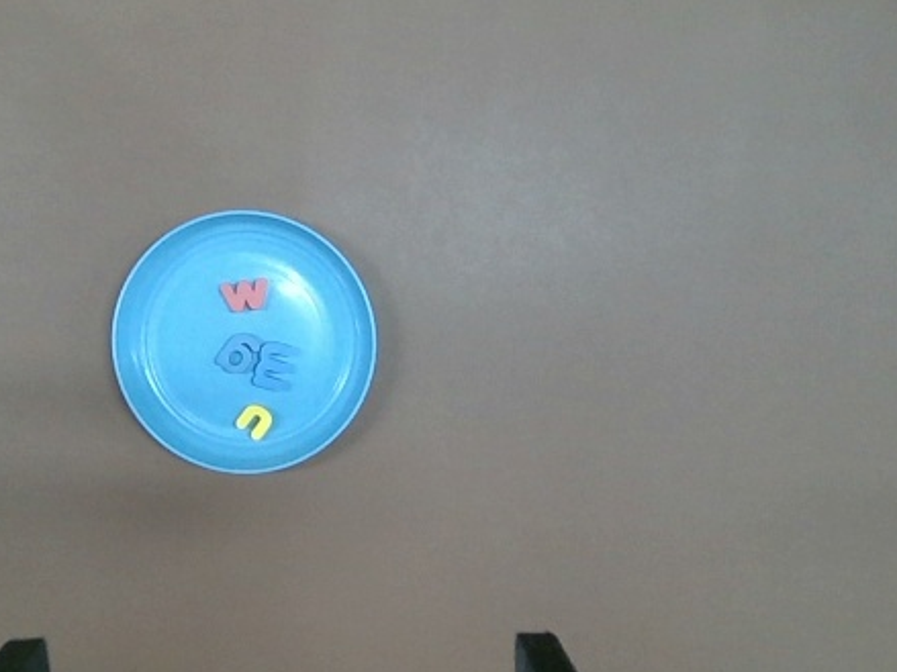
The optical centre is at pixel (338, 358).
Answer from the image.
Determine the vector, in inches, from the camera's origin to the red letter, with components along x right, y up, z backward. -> [-2.8, 1.9, -24.0]
